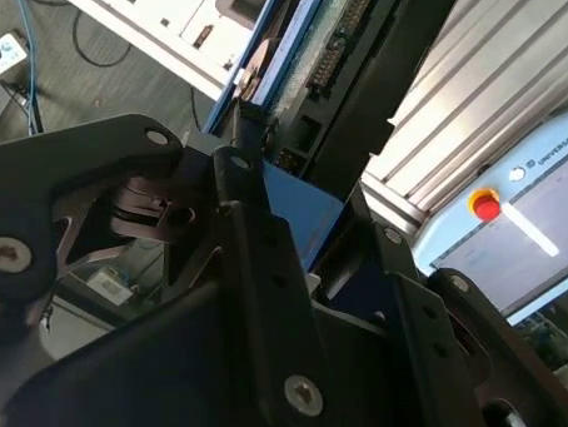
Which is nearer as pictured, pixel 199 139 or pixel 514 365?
pixel 514 365

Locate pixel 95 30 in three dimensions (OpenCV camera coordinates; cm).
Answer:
(-52.0, -50.4, 131.5)

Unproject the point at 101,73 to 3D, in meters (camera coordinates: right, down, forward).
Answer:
(-0.525, -0.404, 1.382)

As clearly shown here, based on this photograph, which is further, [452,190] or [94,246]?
[452,190]

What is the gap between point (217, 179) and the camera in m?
0.10

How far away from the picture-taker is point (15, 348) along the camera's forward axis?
0.216 ft

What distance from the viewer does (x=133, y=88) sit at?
4.640 ft

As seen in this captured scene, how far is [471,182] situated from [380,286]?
0.54 m

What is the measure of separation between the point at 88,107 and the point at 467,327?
150.3cm

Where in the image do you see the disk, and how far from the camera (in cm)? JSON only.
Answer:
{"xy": [359, 25], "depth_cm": 12.6}

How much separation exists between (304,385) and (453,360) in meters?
0.03

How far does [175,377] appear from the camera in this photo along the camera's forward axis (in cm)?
6.7

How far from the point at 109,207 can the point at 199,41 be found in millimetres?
456

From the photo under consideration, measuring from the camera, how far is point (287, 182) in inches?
4.87

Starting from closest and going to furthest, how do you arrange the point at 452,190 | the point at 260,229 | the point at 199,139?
the point at 260,229
the point at 199,139
the point at 452,190

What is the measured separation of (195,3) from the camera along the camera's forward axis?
0.49m

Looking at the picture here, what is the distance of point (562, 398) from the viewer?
0.10 m

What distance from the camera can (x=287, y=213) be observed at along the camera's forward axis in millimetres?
125
